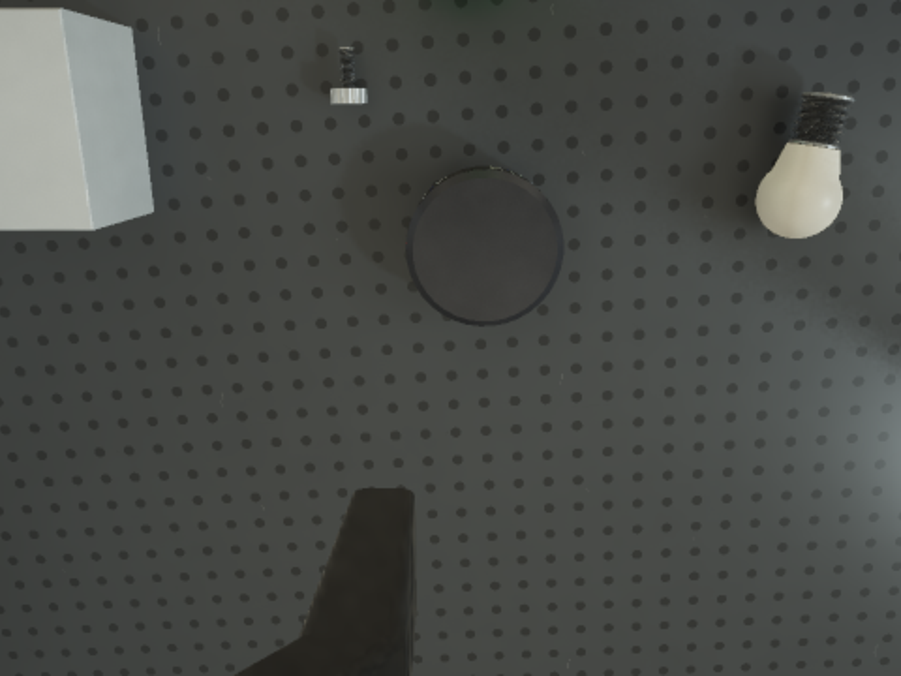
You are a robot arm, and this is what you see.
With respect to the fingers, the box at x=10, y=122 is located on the left.
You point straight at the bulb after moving 15.4 centimeters to the right and 3.0 centimeters up.
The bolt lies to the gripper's left.
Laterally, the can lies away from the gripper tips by 0.9 centimeters to the left.
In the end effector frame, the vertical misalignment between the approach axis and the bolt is 7.5 centimeters up.
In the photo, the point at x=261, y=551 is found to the left of the gripper.
